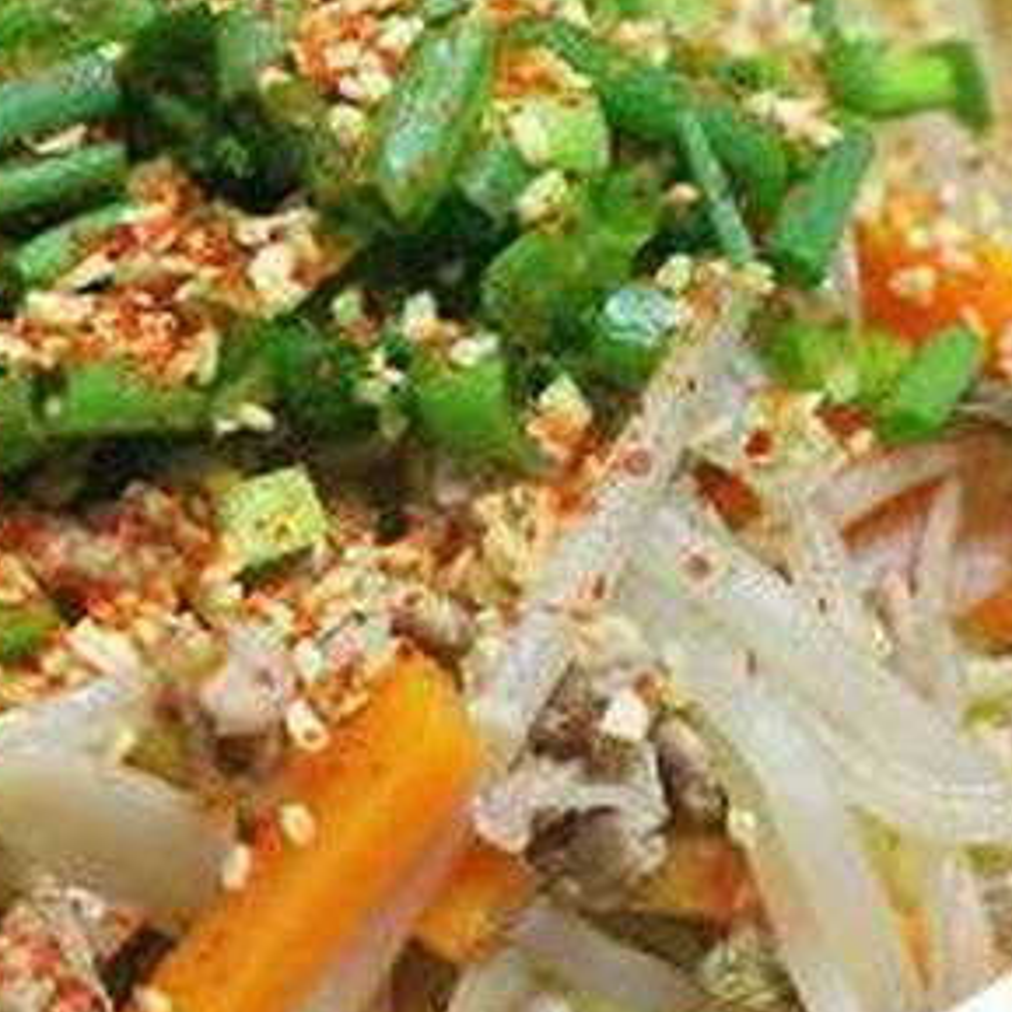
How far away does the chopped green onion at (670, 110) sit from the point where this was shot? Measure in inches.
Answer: Depth: 16.0 in.
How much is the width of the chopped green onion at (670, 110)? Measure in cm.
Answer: Somewhere near 0.4 cm.
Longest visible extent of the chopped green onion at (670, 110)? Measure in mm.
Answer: I make the chopped green onion at (670, 110) about 19 mm.
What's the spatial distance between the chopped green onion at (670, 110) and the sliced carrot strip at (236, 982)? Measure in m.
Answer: I get 0.064 m.
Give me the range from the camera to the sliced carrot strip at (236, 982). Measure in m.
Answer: The depth is 0.379 m.
